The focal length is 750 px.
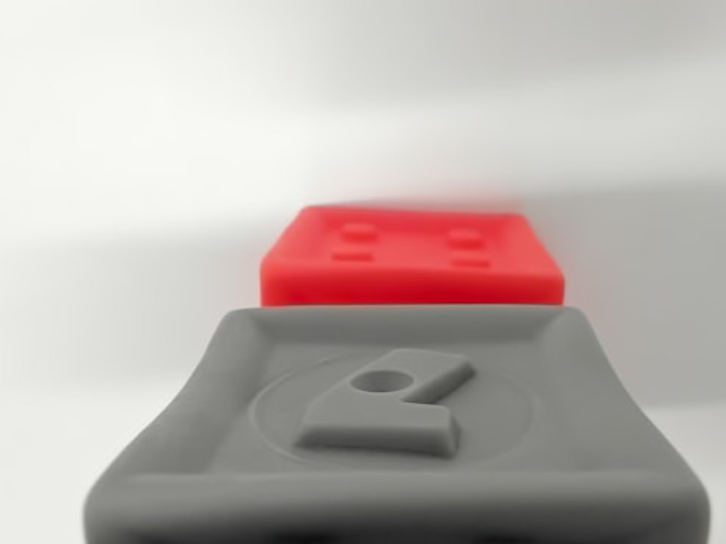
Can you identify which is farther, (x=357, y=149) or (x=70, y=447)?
(x=70, y=447)

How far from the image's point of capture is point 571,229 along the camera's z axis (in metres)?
0.18

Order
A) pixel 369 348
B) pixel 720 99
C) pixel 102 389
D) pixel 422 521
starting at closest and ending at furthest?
pixel 422 521
pixel 369 348
pixel 720 99
pixel 102 389

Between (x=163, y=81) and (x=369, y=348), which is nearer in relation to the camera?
(x=369, y=348)

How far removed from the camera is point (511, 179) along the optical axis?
17.7 centimetres

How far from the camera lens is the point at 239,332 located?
10.4 centimetres

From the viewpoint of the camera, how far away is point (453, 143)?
176 millimetres

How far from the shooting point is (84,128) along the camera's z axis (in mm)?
181

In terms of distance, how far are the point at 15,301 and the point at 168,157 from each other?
55mm

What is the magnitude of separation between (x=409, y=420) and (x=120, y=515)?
30mm

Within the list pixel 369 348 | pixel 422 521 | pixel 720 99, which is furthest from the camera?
pixel 720 99

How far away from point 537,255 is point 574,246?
0.04m

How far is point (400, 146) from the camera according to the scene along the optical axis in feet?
0.58

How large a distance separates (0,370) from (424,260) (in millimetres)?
121

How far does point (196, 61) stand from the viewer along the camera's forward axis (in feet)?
0.58

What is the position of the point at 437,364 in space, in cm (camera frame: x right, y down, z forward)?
(0.9, 1.2, 9.3)

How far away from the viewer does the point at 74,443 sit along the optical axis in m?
0.20

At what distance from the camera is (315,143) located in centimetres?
17.8

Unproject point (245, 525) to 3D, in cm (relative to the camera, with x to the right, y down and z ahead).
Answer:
(-1.1, 2.4, 6.9)

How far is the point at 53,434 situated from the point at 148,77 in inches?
3.78

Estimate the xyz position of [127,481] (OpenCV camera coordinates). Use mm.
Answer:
(-23, 20, 73)

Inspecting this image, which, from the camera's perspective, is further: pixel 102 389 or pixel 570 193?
pixel 102 389

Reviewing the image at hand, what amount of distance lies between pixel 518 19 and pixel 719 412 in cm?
11.1
